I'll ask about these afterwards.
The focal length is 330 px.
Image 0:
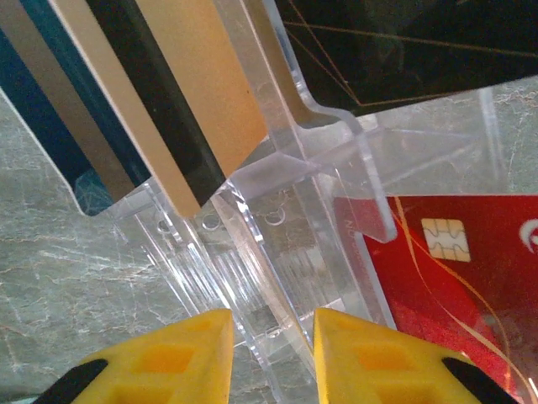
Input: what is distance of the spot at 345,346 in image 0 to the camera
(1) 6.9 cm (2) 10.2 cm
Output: 1
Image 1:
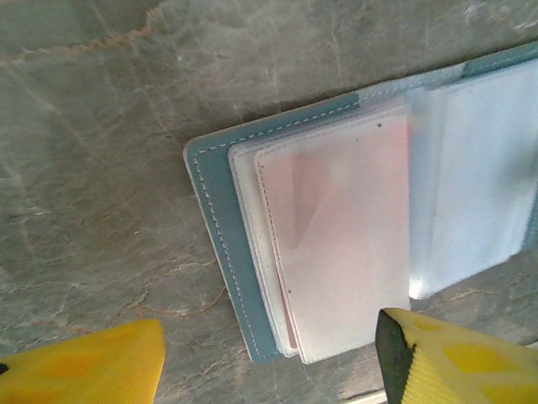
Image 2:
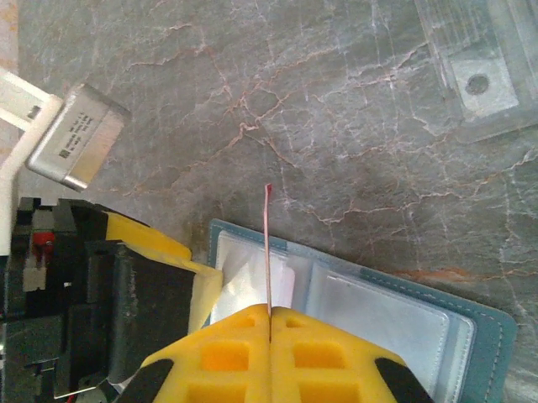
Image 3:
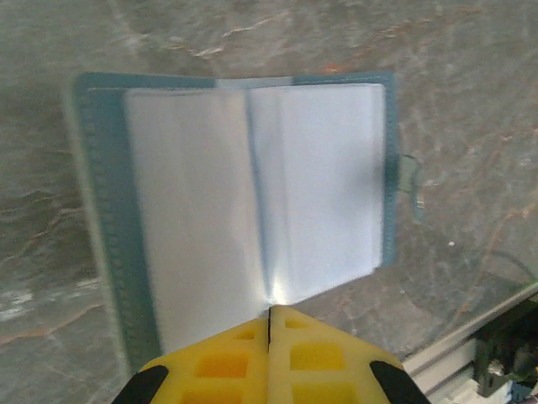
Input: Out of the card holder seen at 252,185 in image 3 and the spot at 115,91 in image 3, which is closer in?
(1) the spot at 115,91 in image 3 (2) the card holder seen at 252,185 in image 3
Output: 1
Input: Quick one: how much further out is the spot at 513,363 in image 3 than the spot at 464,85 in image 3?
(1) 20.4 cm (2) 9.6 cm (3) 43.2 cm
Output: 2
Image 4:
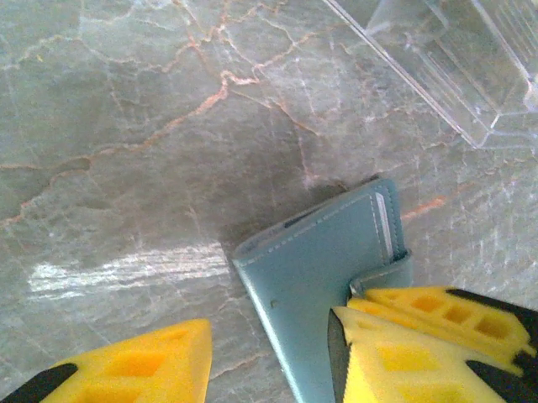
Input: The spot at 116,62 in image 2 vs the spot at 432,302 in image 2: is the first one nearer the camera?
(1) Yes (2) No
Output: 2
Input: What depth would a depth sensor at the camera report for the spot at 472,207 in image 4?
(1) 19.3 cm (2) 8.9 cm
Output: 1
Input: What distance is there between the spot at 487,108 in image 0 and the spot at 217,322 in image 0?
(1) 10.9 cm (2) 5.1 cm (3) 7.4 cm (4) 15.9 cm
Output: 4
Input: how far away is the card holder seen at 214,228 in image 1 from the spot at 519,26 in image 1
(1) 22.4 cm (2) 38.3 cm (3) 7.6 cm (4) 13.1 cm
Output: 4
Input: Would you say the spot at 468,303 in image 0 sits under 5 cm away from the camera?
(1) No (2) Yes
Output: 1
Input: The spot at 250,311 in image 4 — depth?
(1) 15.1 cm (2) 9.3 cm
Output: 1
